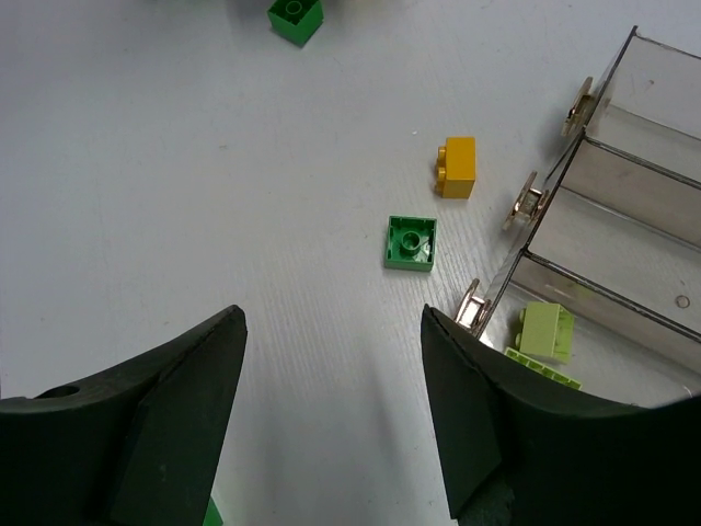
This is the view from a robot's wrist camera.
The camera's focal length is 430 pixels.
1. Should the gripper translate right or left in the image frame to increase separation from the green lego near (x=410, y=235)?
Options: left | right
left
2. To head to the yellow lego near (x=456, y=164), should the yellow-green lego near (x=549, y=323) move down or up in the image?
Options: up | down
up
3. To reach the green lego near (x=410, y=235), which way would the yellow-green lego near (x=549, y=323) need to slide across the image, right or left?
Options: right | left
left
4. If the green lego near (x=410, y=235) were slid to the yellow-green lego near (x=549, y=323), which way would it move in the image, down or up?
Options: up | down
down
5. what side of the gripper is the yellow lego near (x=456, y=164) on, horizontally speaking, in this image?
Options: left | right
right
